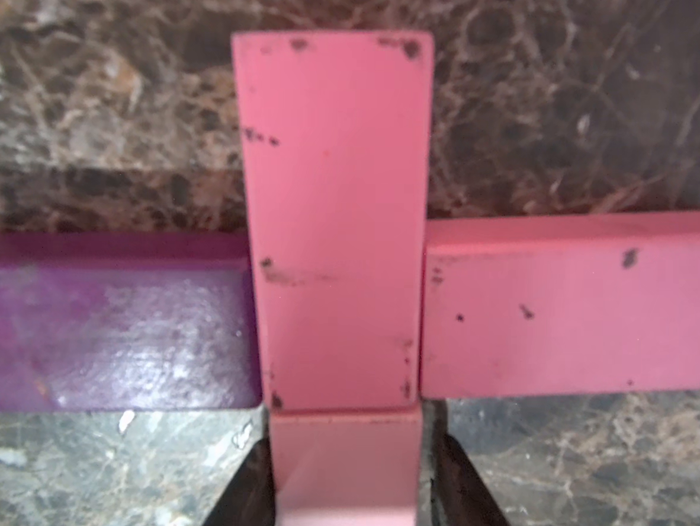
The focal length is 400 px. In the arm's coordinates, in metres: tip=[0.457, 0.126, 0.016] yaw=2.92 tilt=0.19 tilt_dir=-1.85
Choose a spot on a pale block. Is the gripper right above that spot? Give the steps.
Pale block: pixel (345, 509)
Going straight down, the gripper lands at: (354, 454)
Error right in the image ≈ -0.002 m
Error up in the image ≈ 0.000 m
Image right, in the arm's axes = (cos(yaw), sin(yaw)) = (cos(2.92), sin(2.92)) = (-0.976, 0.220)
Image up, in the arm's axes = (-sin(yaw), cos(yaw)) = (-0.220, -0.976)
Move = error right × image right + error up × image up = -0.002 × (-0.976, 0.220) + 0.000 × (-0.220, -0.976) = (0.002, 0.000) m
New position = tip + move = (0.457, 0.126) + (0.002, 0.000) = (0.459, 0.126) m
Length of the move = √(0.002² + 0.000²) = 0.002 m
Lined up (within 0.02 m)? 0.002 < 0.02, so yes
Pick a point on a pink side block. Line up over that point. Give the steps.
Pink side block: pixel (594, 305)
Going straight down, the gripper lands at: (354, 454)
Error right in the image ≈ 0.042 m
Error up in the image ≈ 0.043 m
Image right, in the arm's axes = (cos(yaw), sin(yaw)) = (cos(2.92), sin(2.92)) = (-0.976, 0.220)
Image up, in the arm's axes = (-sin(yaw), cos(yaw)) = (-0.220, -0.976)
Move = error right × image right + error up × image up = 0.042 × (-0.976, 0.220) + 0.043 × (-0.220, -0.976) = (-0.050, -0.033) m
New position = tip + move = (0.457, 0.126) + (-0.050, -0.033) = (0.407, 0.093) m
Length of the move = √((-0.050)² + (-0.033)²) = 0.060 m
Lined up before the move (within 0.02 m)? 0.060 ≥ 0.02, so no
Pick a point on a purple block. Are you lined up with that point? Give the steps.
Purple block: pixel (83, 324)
Going straight down, the gripper lands at: (354, 454)
Error right in the image ≈ -0.048 m
Error up in the image ≈ 0.039 m
Image right, in the arm's axes = (cos(yaw), sin(yaw)) = (cos(2.92), sin(2.92)) = (-0.976, 0.220)
Image up, in the arm's axes = (-sin(yaw), cos(yaw)) = (-0.220, -0.976)
Move = error right × image right + error up × image up = -0.048 × (-0.976, 0.220) + 0.039 × (-0.220, -0.976) = (0.038, -0.049) m
New position = tip + move = (0.457, 0.126) + (0.038, -0.049) = (0.495, 0.077) m
Length of the move = √(0.038² + (-0.049)²) = 0.062 m
Lined up (within 0.02 m)? 0.062 ≥ 0.02, so no
